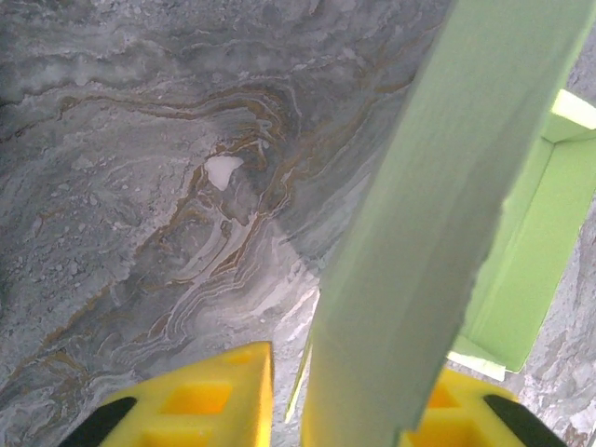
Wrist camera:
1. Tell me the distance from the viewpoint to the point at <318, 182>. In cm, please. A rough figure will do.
22cm.
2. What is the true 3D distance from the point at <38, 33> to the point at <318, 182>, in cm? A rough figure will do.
18cm.
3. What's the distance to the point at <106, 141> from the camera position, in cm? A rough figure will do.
20cm.
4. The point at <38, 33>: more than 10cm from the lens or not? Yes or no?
Yes.
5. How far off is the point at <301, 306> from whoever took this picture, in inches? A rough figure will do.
8in.
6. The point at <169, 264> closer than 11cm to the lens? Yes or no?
No.
